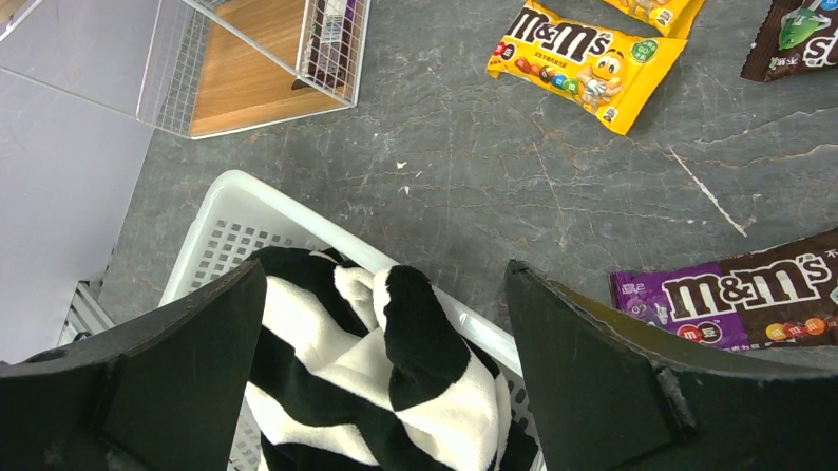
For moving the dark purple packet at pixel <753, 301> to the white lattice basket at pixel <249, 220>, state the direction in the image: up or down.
up

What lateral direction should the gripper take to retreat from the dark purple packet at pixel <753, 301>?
left

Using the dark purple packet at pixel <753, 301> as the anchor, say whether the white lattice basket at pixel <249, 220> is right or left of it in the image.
left

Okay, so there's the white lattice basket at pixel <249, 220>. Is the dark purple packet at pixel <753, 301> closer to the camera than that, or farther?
closer

